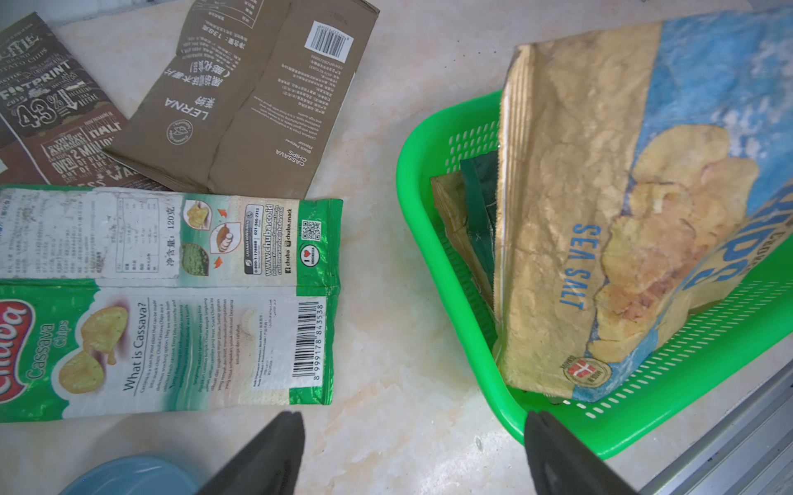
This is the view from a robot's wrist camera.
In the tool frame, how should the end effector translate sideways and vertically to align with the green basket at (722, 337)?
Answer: right 0.255 meters / down 0.063 meters
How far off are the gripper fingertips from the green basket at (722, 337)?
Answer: 0.284 meters
